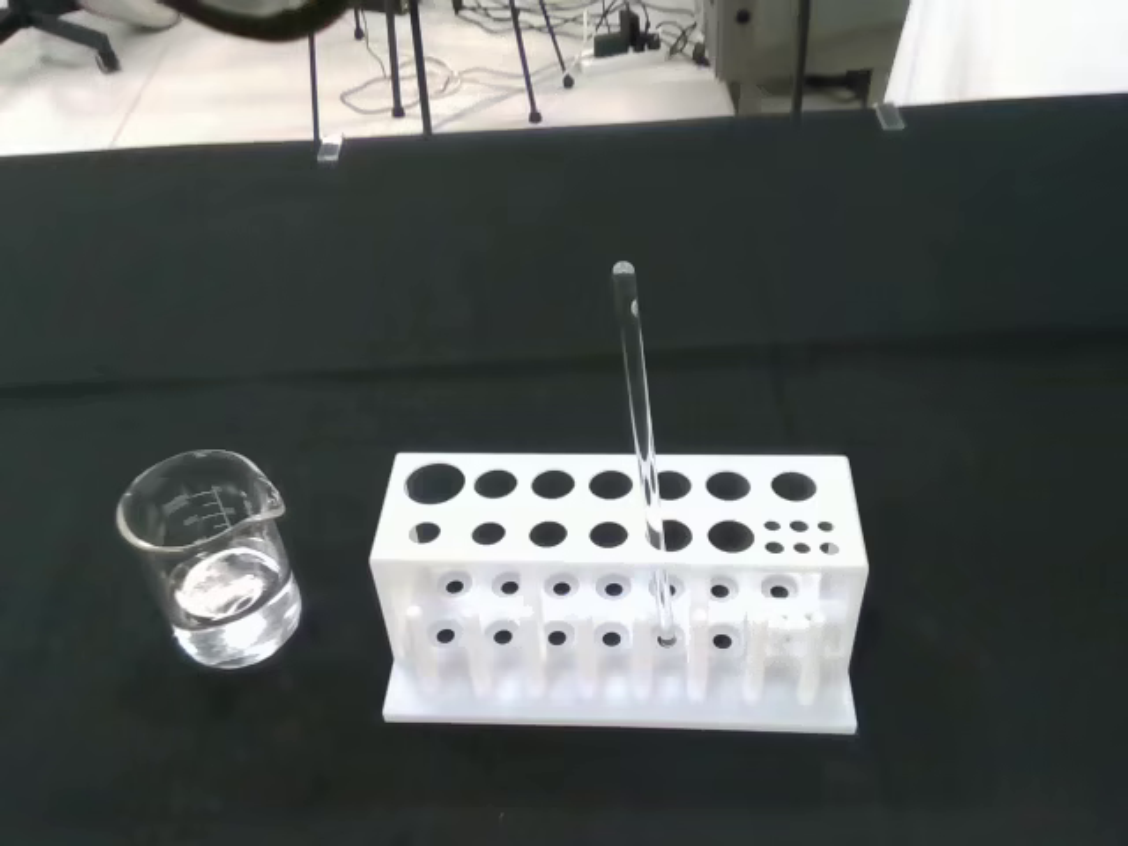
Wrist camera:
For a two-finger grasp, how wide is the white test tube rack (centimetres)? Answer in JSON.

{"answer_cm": 13.2}

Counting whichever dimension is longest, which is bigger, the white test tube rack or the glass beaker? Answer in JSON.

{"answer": "white test tube rack"}

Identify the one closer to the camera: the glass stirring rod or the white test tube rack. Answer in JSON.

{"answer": "glass stirring rod"}

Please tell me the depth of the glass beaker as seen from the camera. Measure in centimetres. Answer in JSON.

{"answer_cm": 57.1}

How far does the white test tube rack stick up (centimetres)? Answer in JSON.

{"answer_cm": 8.8}

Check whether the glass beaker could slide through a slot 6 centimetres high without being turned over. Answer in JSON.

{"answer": false}

